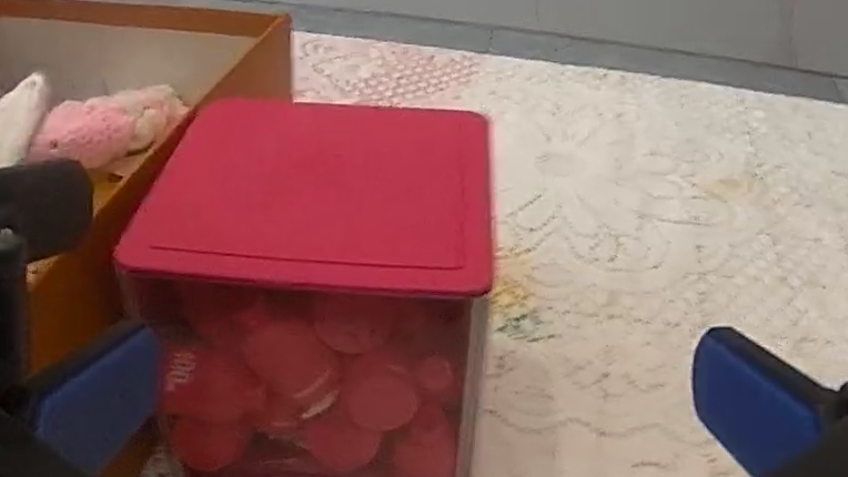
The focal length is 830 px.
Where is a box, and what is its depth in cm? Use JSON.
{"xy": [308, 260], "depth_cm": 23.8}
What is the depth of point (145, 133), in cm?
41.7
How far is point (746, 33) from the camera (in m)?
1.785
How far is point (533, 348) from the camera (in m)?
0.394
